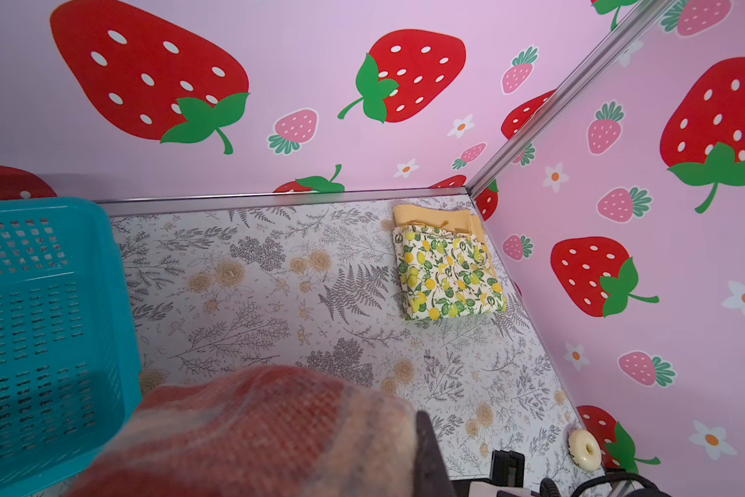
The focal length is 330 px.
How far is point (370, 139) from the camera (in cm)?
61.3
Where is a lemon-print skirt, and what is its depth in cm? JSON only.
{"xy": [449, 284], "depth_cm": 65.8}
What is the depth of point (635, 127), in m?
0.629
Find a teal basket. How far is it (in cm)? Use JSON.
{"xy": [48, 364], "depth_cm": 36.9}
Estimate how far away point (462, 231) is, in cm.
80.1
